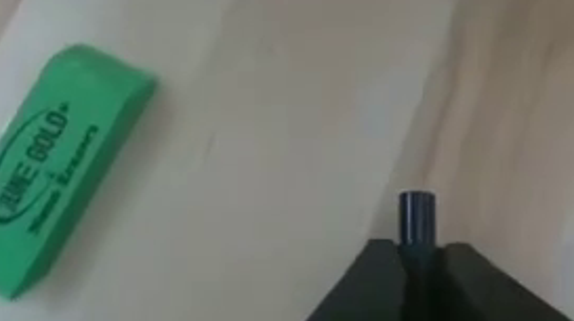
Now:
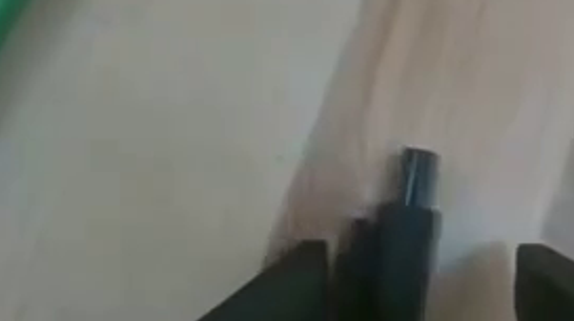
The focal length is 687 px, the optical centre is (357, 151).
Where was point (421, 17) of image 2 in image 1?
[466, 140]
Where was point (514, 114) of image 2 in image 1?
[561, 229]
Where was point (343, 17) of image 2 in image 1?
[392, 144]
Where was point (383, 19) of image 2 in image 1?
[430, 144]
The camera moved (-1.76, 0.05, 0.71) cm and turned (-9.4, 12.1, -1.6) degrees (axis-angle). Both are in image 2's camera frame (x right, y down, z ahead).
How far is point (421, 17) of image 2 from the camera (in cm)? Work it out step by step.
In image 1: (466, 140)
Lens distortion: small
Without the rotation = (466, 140) rotated by (9.4, -12.1, 1.6) degrees = (322, 27)
Disparity in x = 322 - 421 = -99 px
Pixels from centre = 322 - 357 = -35 px
Depth = (focal length * move right - pixels from centre * move ahead) / disparity = (687 * (-1.76) - (-35) * 0.71) / (-99) = (-1209.12 - (-24.85)) / (-99) = -1184.27 / (-99) = 12.0 cm
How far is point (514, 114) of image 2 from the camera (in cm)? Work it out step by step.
In image 1: (561, 229)
Lens distortion: small
Without the rotation = (561, 229) rotated by (9.4, -12.1, 1.6) degrees = (409, 118)
Disparity in x = 409 - 514 = -105 px
Pixels from centre = 409 - 357 = 52 px
Depth = (focal length * move right - pixels from centre * move ahead) / disparity = (687 * (-1.76) - 52 * 0.71) / (-105) = (-1209.12 - 36.92) / (-105) = -1246.04 / (-105) = 11.9 cm
